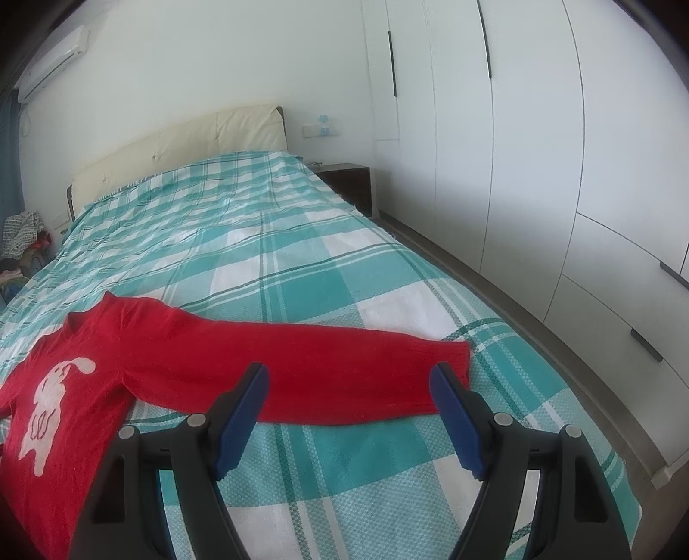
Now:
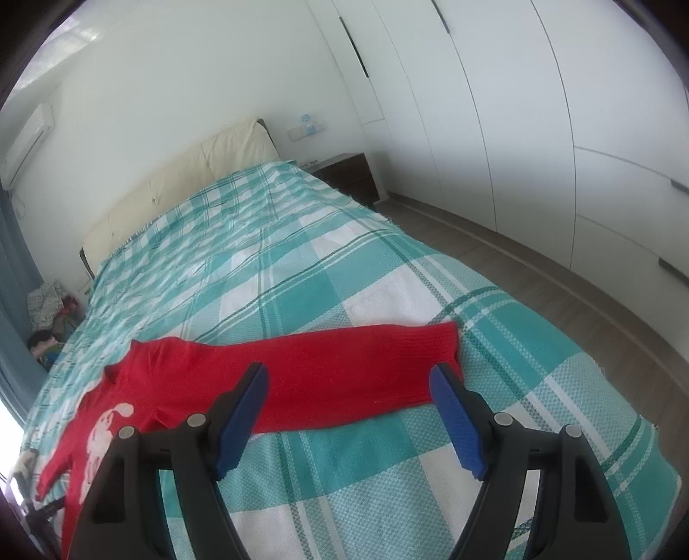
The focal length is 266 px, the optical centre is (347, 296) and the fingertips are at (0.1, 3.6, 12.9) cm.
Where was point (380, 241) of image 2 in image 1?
[397, 254]
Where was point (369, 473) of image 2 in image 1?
[382, 475]
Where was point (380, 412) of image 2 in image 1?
[392, 416]
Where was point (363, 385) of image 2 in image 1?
[376, 388]
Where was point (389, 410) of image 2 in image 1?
[402, 415]
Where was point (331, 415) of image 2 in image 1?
[340, 413]
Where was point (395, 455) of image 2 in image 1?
[410, 459]
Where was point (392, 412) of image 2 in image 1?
[405, 417]
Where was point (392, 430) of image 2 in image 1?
[405, 435]
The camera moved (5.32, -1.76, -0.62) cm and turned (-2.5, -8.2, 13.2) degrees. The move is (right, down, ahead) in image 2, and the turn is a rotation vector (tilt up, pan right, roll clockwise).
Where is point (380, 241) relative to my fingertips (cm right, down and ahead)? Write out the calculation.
Match in image 1: (397, 254)
Lens distortion: small
Without the rotation = (397, 254) rotated by (2.5, 8.2, -13.2) degrees = (425, 225)
Disparity in x = 425 − 380 = 45 px
Pixels from centre = 425 − 347 = 78 px
Depth = (focal length × move right − pixels from centre × move ahead) / disparity = (266 × 5.32 − 78 × (-0.62)) / 45 = (1415.12 − (-48.36)) / 45 = 1463.48 / 45 = 32.5 cm
Right of the camera ≈ 4.2 cm
Down from the camera ≈ -6.9 cm
From the fingertips = (right, down, depth) − fingertips = (4.2, -6.9, 32.5) − (0.1, 3.6, 12.9) = (4.1, -10.5, 19.6) cm
Would the fingertips close on that exact spot? no
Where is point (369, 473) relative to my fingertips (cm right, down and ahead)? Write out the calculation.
Match in image 1: (382, 475)
Lens distortion: too large to triangulate
Depth ≈ 14.6 cm
Right of the camera ≈ 1.4 cm
Down from the camera ≈ 11.6 cm
From the fingertips = (right, down, depth) − fingertips = (1.4, 11.6, 14.6) − (0.1, 3.6, 12.9) = (1.3, 8.0, 1.7) cm
Would the fingertips close on that exact spot? no
